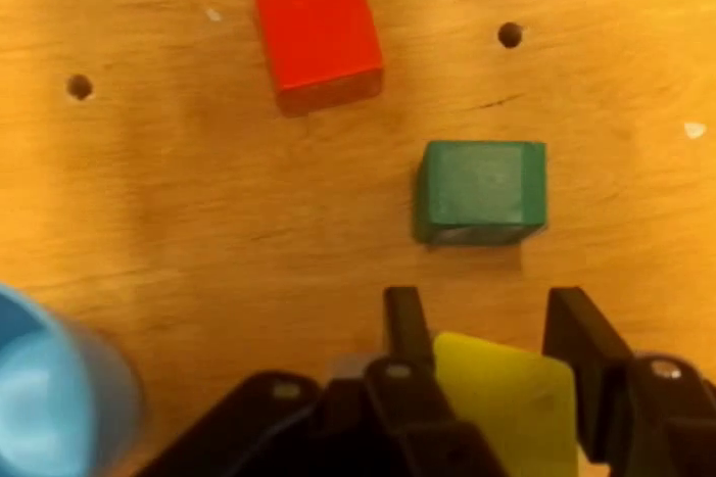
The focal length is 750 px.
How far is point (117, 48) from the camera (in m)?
0.277
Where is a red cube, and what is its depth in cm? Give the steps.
Location: (314, 11)
Edge pixels: (265, 54), (374, 27)
Size in pixels = sqrt((374 - 265)^2 + (54 - 27)^2) = 112 px
Actual size: about 3.8 cm
Distance = focal length * actual size / size in pixels = 750 * 3.8 / 112 = 25.4 cm
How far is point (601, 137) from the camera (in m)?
0.278
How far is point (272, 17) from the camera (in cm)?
24.9
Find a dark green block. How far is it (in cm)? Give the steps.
Location: (482, 180)
Edge pixels: (417, 193), (545, 193)
Size in pixels = 545 - 417 = 128 px
Actual size: about 4.0 cm
Distance = focal length * actual size / size in pixels = 750 * 4.0 / 128 = 23.4 cm
